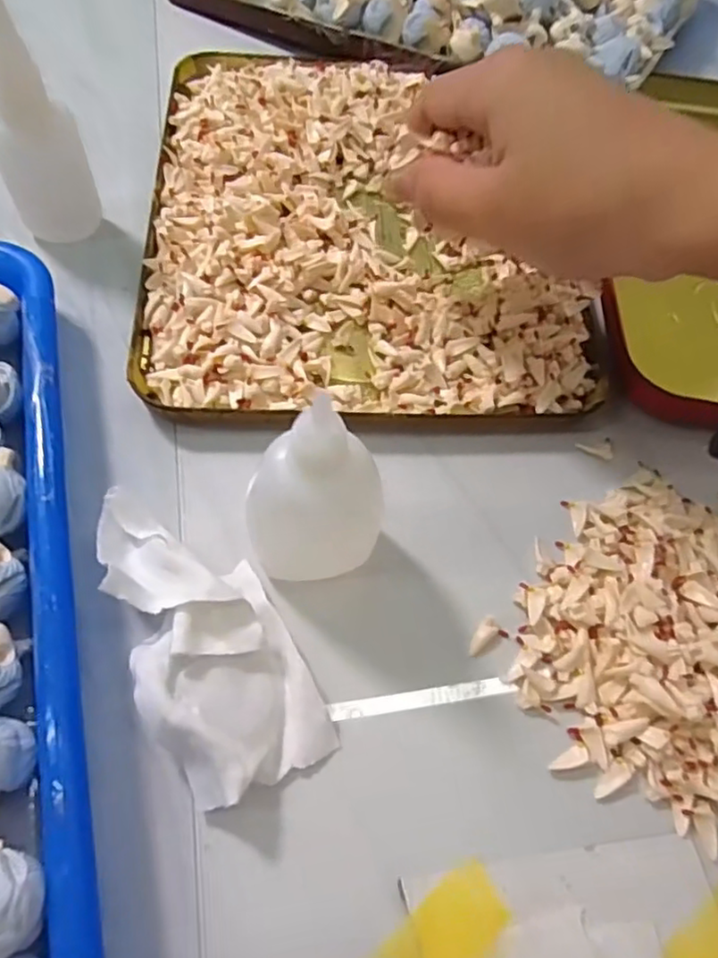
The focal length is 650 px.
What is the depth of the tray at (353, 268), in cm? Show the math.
Opposite edges: (137, 295), (593, 295)
Real size ≈ 22.3 cm
Size in the image = 593 − 137 = 456 px
Distance from the camera = focal length × real size ÷ size in the image = 650 × 22.3 ÷ 456 = 31.8 cm
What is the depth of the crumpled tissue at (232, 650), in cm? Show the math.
Opposite edges: (117, 486), (271, 785)
Real size ≈ 11.2 cm
Size in the image = √((271 − 117)² + (785 − 486)²) = 336 px
Distance from the camera = focal length × real size ÷ size in the image = 650 × 11.2 ÷ 336 = 21.7 cm
